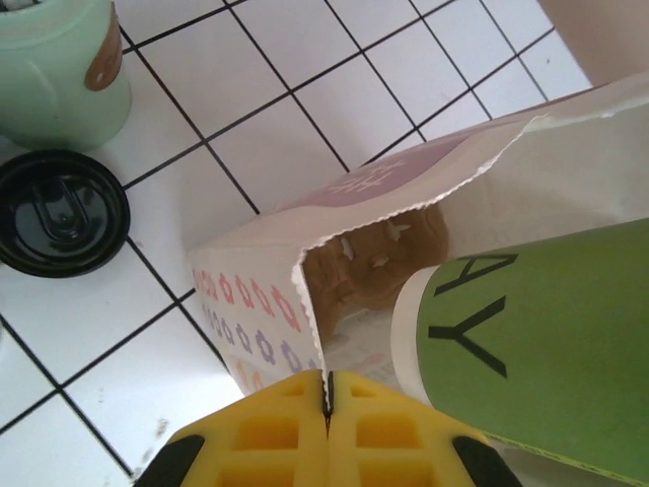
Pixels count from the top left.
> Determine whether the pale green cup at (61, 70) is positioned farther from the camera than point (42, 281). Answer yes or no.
no
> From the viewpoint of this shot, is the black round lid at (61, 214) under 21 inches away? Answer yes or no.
yes
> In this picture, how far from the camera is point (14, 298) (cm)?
28.7 centimeters
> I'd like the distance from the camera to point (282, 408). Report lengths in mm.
73 millimeters
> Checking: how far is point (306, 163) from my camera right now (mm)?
383 millimeters
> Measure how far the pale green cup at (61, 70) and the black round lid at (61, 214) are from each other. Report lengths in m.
0.109 meters
